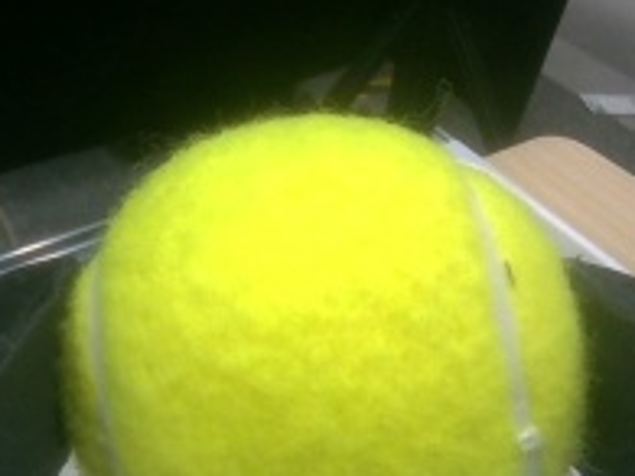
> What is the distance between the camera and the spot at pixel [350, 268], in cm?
7.1cm
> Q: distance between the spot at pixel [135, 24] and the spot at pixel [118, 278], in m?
1.256m
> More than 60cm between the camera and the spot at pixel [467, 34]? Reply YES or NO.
YES
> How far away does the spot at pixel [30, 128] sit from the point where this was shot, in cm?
126.0cm
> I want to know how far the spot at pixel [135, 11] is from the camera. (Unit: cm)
121.6cm
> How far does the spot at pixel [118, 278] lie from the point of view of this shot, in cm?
7.5cm
